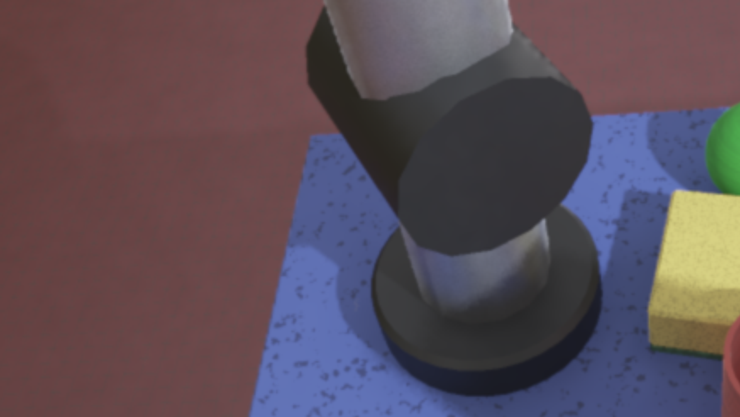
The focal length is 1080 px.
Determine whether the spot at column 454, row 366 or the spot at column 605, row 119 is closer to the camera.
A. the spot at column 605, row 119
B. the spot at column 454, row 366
B
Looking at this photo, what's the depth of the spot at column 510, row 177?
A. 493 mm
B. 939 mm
A
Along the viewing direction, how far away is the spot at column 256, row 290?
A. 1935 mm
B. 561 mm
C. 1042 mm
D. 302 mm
A
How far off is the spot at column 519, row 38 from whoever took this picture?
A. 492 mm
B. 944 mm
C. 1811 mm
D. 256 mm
A
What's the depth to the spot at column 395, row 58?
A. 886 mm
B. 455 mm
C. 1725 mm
B
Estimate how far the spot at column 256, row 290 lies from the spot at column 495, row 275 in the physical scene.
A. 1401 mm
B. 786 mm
A
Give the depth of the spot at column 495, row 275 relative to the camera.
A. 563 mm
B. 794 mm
A
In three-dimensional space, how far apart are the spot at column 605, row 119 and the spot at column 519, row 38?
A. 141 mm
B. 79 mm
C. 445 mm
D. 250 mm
D
